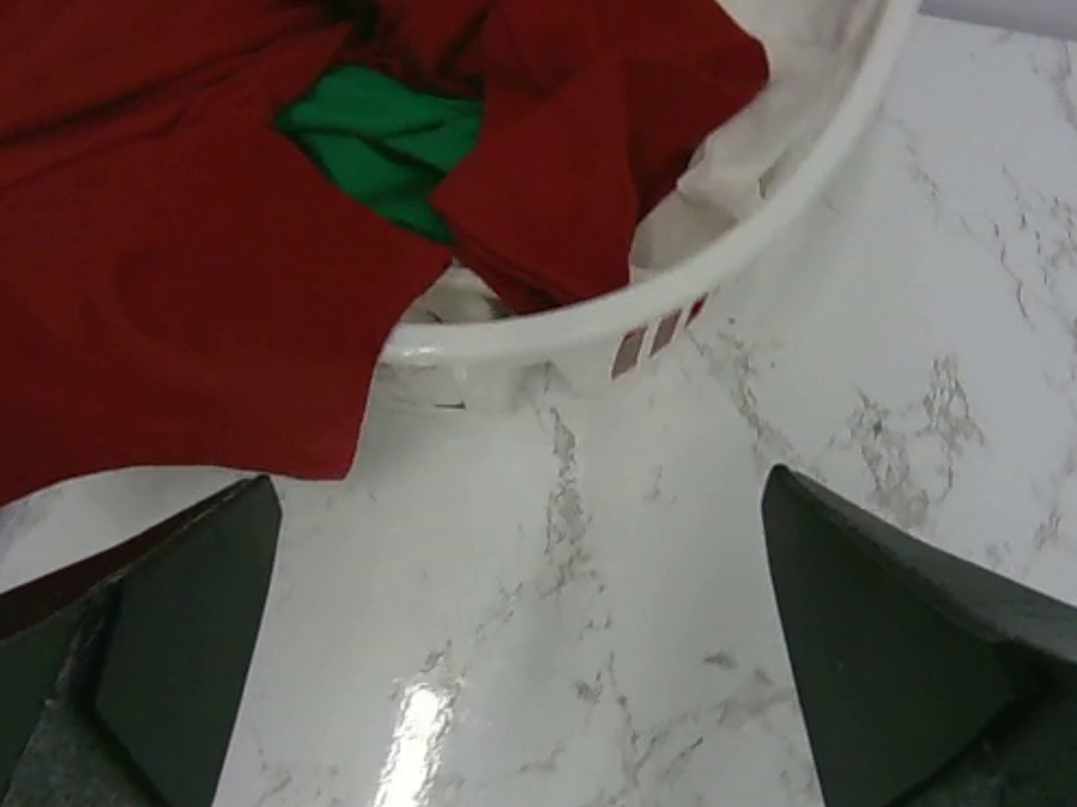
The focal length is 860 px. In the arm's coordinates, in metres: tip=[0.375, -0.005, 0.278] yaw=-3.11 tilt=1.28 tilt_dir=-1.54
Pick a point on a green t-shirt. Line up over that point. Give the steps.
Green t-shirt: pixel (379, 135)
Where the gripper would land: (539, 654)
Error right in the picture ≈ -0.058 m
Error up in the picture ≈ 0.182 m
Picture right, in the arm's axes = (cos(yaw), sin(yaw)) = (cos(-3.11), sin(-3.11)) = (-1.000, -0.032)
Picture up, in the arm's axes = (-sin(yaw), cos(yaw)) = (0.032, -1.000)
Move = error right × picture right + error up × picture up = -0.058 × (-1.000, -0.032) + 0.182 × (0.032, -1.000) = (0.064, -0.180) m
Target = tip + move = (0.375, -0.005) + (0.064, -0.180) = (0.439, -0.185) m
Length of the move = √(0.064² + (-0.180)²) = 0.191 m
Lined up before the move (within 0.02 m)? 0.191 ≥ 0.02, so no
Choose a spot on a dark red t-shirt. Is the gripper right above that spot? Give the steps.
Dark red t-shirt: pixel (103, 236)
Where the gripper would land: (539, 654)
Error right in the picture ≈ -0.139 m
Error up in the picture ≈ 0.115 m
Picture right, in the arm's axes = (cos(yaw), sin(yaw)) = (cos(-3.11), sin(-3.11)) = (-1.000, -0.032)
Picture up, in the arm's axes = (-sin(yaw), cos(yaw)) = (0.032, -1.000)
Move = error right × picture right + error up × picture up = -0.139 × (-1.000, -0.032) + 0.115 × (0.032, -1.000) = (0.143, -0.111) m
Target = tip + move = (0.375, -0.005) + (0.143, -0.111) = (0.518, -0.116) m
Length of the move = √(0.143² + (-0.111)²) = 0.181 m
Lined up (within 0.02 m)? 0.181 ≥ 0.02, so no
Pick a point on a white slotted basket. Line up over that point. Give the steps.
White slotted basket: pixel (536, 331)
Where the gripper would land: (539, 654)
Error right in the picture ≈ 0.003 m
Error up in the picture ≈ 0.082 m
Picture right, in the arm's axes = (cos(yaw), sin(yaw)) = (cos(-3.11), sin(-3.11)) = (-1.000, -0.032)
Picture up, in the arm's axes = (-sin(yaw), cos(yaw)) = (0.032, -1.000)
Move = error right × picture right + error up × picture up = 0.003 × (-1.000, -0.032) + 0.082 × (0.032, -1.000) = (0.000, -0.082) m
Target = tip + move = (0.375, -0.005) + (0.000, -0.082) = (0.375, -0.087) m
Length of the move = √(0.000² + (-0.082)²) = 0.082 m
Lined up before the move (within 0.02 m)? 0.082 ≥ 0.02, so no
